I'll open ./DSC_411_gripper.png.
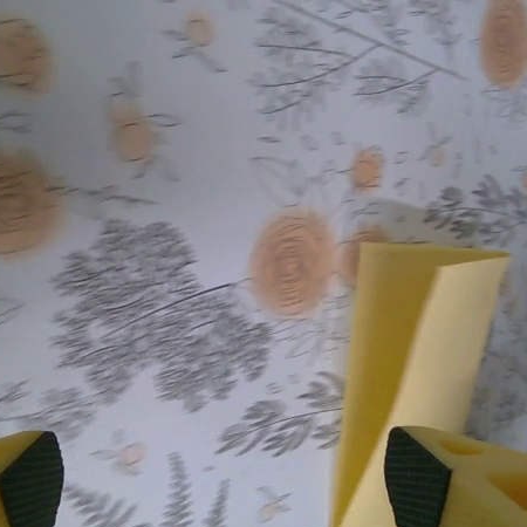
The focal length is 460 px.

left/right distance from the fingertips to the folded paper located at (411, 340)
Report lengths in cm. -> Right by 8.0 centimeters
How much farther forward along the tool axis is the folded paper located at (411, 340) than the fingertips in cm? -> About 9.0 centimeters
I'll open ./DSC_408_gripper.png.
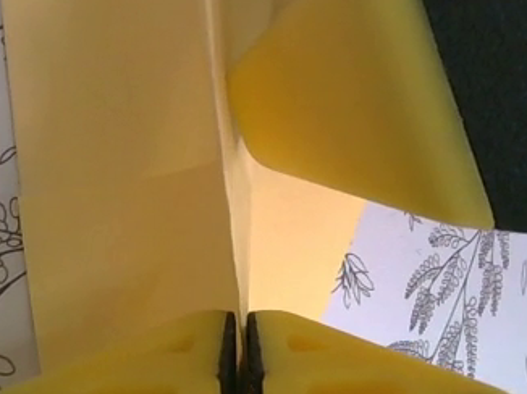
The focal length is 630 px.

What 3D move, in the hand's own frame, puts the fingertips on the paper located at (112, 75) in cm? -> Left by 2.5 centimeters, up by 2.4 centimeters and forward by 4.4 centimeters
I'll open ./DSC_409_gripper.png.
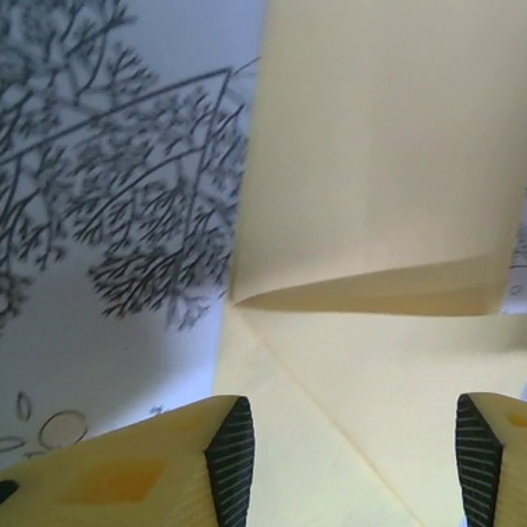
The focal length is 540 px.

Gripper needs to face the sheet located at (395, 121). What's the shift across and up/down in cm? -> Right by 1.0 centimeters and up by 3.8 centimeters
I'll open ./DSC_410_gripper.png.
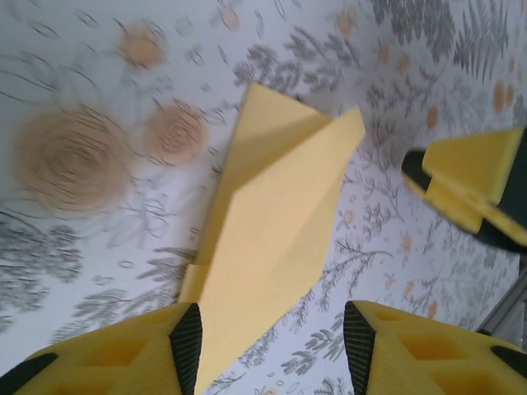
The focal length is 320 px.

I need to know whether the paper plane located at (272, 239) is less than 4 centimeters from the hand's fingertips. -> Nope
